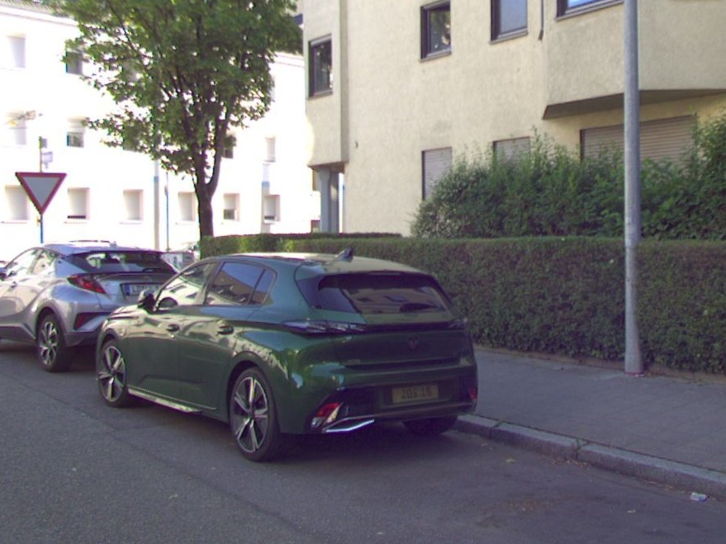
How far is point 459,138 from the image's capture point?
14.8 meters

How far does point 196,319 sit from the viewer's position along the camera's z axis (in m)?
6.57

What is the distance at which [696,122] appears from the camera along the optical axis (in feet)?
35.9

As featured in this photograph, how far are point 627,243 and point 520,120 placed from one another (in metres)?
5.73

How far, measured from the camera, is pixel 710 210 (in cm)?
873

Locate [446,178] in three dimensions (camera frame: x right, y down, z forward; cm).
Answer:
(157, -169, 1519)

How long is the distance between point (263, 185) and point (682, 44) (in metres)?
34.2

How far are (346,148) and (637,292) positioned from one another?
1032 cm

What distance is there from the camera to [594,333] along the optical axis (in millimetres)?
8637

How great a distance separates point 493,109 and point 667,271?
6.82 metres

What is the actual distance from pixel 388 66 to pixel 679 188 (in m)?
8.50

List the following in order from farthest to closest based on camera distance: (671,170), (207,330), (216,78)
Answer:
(216,78)
(671,170)
(207,330)

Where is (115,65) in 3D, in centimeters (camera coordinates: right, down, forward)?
(-564, -461, 1921)

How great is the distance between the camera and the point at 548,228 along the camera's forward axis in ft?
34.9

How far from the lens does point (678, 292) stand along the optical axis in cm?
778

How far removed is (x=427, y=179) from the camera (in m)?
15.6

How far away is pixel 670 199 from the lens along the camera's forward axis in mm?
9397

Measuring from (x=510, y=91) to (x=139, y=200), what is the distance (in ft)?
92.9

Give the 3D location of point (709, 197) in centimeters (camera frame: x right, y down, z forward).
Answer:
(372, -77, 855)

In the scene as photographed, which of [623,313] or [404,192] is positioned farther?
[404,192]

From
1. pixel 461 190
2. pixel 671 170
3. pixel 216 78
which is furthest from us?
pixel 216 78

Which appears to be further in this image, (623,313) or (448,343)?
(623,313)

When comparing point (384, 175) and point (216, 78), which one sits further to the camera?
point (216, 78)
